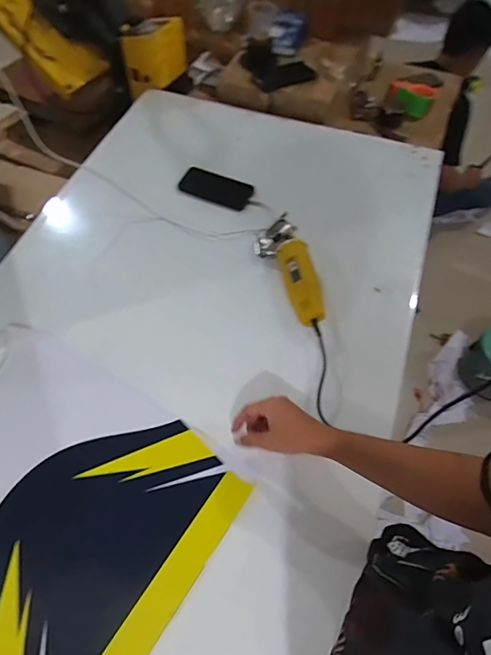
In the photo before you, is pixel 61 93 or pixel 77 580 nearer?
pixel 77 580

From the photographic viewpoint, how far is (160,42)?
1194 millimetres

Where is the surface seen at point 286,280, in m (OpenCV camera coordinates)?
(0.076, -0.085, 0.810)

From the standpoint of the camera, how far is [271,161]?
3.850 ft

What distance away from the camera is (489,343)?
1.57 meters

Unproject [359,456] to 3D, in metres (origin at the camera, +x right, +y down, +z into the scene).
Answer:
(0.149, 0.169, 0.548)

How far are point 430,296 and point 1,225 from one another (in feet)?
5.30

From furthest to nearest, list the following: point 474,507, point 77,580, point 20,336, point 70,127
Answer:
point 70,127, point 20,336, point 77,580, point 474,507

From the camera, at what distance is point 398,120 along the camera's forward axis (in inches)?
50.85

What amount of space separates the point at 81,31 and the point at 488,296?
1.77m

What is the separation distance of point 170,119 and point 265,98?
25.2cm

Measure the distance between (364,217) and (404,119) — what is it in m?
0.32

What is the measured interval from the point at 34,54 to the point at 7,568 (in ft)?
4.17

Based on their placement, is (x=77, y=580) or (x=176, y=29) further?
(x=176, y=29)

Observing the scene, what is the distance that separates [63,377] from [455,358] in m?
1.40

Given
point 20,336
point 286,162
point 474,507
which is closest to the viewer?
point 474,507

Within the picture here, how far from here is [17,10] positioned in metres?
1.19

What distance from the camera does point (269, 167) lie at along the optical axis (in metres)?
1.19

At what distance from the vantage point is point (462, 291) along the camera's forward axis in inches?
74.04

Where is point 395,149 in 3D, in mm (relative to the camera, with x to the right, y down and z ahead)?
(356, -417, 1048)

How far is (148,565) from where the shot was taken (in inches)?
23.25

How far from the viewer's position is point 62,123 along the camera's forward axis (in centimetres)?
132.1

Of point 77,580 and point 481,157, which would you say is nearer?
point 77,580
